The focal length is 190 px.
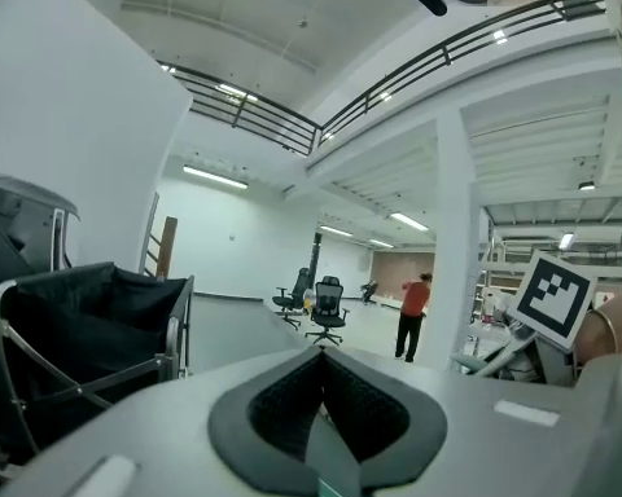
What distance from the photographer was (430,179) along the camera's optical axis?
8.823 ft

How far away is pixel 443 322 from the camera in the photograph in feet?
3.406

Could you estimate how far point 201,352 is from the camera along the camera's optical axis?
1.559m

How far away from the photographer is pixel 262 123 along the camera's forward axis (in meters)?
3.120

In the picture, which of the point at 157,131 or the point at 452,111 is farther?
the point at 452,111

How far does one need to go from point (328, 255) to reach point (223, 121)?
396.7cm

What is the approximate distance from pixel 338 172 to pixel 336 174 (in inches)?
2.59

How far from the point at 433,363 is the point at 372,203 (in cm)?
360.4

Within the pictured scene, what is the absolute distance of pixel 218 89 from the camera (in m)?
2.541

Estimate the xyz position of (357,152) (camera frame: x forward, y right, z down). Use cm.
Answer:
(218.2, 54.3, -116.7)

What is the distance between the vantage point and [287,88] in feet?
15.492

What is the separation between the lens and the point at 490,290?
1.028 metres

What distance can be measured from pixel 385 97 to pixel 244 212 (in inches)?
129.08

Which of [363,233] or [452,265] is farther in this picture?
[363,233]

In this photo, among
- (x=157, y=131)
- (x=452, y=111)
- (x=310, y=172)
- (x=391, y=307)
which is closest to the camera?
(x=157, y=131)

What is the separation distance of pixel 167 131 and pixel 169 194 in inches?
109.25

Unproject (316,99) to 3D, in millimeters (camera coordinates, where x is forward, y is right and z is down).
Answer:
(4023, 100, -3572)

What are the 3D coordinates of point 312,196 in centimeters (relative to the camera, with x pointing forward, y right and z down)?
(459.1, 4.0, -125.7)

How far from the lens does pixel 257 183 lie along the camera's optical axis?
161.53 inches

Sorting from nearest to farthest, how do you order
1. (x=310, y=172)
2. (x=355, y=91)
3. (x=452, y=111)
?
(x=452, y=111), (x=310, y=172), (x=355, y=91)

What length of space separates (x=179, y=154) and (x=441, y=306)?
443.3 cm

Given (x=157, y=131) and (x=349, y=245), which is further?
(x=349, y=245)

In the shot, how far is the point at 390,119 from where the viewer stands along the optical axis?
1753mm
